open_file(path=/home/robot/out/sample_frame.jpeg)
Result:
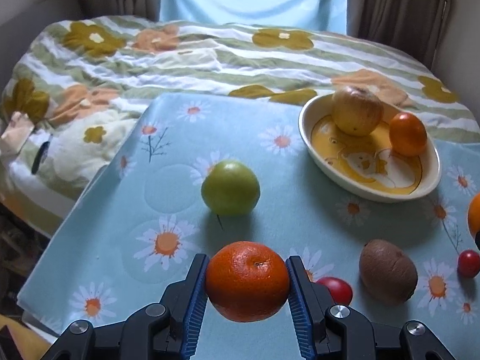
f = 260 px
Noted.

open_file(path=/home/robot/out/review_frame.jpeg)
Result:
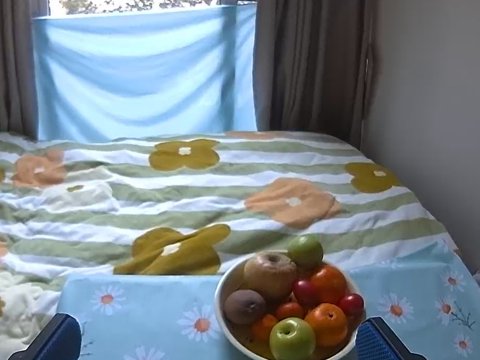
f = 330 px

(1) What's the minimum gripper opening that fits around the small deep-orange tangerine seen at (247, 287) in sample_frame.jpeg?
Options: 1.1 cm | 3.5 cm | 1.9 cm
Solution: 3.5 cm
